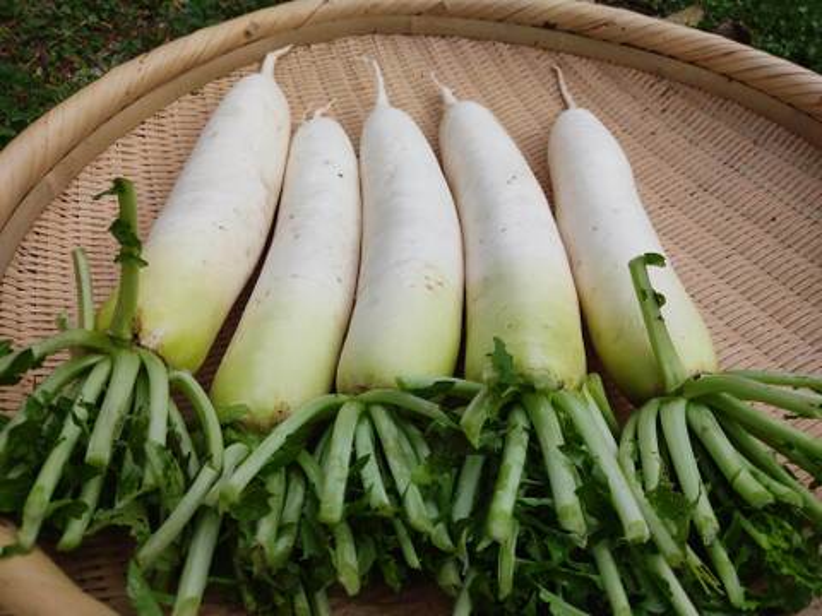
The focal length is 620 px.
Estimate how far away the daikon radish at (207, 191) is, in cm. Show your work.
Opposite edges: (290, 47), (141, 344)
Physical size ≈ 27.8 cm
Size in the image = √((290 - 141)² + (344 - 47)²) = 332 px
Distance = focal length · physical size / size in the image = 620 · 27.8 / 332 = 51.9 cm
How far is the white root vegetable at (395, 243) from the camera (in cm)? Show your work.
Opposite edges: (374, 58), (341, 390)
Physical size ≈ 26.0 cm
Size in the image = √((374 - 341)² + (390 - 58)²) = 334 px
Distance = focal length · physical size / size in the image = 620 · 26.0 / 334 = 48.3 cm
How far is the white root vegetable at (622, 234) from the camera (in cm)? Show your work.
Opposite edges: (553, 65), (700, 373)
Physical size ≈ 26.2 cm
Size in the image = √((700 - 553)² + (373 - 65)²) = 341 px
Distance = focal length · physical size / size in the image = 620 · 26.2 / 341 = 47.6 cm
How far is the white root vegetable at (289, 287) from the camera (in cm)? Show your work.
Opposite edges: (346, 131), (248, 425)
Physical size ≈ 21.8 cm
Size in the image = √((346 - 248)² + (425 - 131)²) = 310 px
Distance = focal length · physical size / size in the image = 620 · 21.8 / 310 = 43.6 cm
